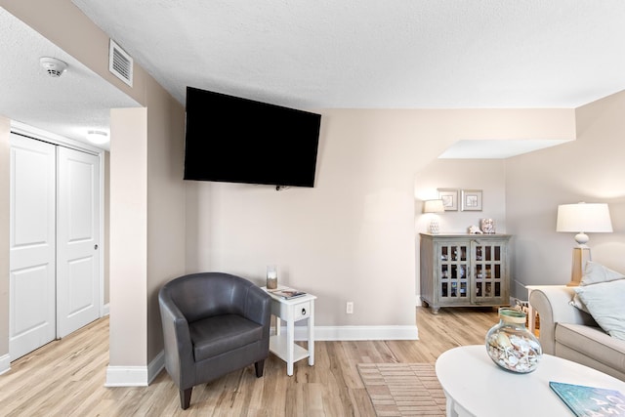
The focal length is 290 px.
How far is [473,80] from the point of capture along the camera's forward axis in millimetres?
2312

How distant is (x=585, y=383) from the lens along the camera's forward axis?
1370 mm

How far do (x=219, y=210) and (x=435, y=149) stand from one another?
7.56 ft

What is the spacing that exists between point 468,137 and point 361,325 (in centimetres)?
222

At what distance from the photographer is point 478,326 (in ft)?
10.4

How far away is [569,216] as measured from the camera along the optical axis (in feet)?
8.36

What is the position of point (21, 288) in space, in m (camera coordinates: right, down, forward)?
(-2.54, 0.70, 2.51)

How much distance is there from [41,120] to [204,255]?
1749 millimetres

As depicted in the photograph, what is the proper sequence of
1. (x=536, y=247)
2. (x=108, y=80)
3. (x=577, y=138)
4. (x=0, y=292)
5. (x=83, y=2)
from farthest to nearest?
(x=536, y=247) → (x=577, y=138) → (x=0, y=292) → (x=108, y=80) → (x=83, y=2)

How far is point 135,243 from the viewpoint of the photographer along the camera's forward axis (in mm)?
2146

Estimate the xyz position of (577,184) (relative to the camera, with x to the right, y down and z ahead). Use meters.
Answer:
(2.67, -0.25, 2.88)

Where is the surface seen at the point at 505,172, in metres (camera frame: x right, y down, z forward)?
(2.66, -0.50, 3.96)

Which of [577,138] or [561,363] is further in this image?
[577,138]

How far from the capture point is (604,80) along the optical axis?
7.57ft

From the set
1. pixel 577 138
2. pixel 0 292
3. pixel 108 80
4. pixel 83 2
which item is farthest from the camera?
pixel 577 138

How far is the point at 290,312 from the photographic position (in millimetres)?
2264

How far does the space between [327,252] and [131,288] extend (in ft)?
5.62

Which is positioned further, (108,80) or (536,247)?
(536,247)

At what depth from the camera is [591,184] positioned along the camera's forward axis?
274cm

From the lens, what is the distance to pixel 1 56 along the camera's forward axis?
1.42m

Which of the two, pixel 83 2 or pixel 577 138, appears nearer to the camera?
pixel 83 2

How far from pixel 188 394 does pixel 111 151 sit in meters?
1.80

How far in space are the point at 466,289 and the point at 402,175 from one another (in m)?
1.72
